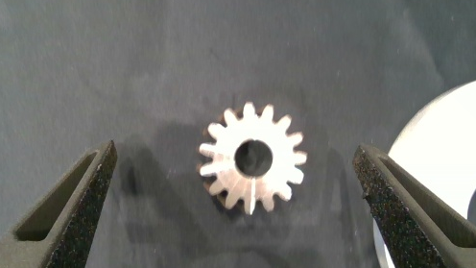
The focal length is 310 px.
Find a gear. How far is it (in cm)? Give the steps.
Position in the image: (249, 187)
Edges: (200, 149), (295, 165)
Apparent span = sqrt((295 - 200)^2 + (165 - 149)^2) = 96 px
Real span ≈ 3.9 cm
Distance from the camera = focal length * real span / apparent span = 310 * 3.9 / 96 = 12.6 cm
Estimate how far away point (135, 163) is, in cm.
14.1
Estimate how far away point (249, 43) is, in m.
0.145
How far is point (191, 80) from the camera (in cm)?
14.2
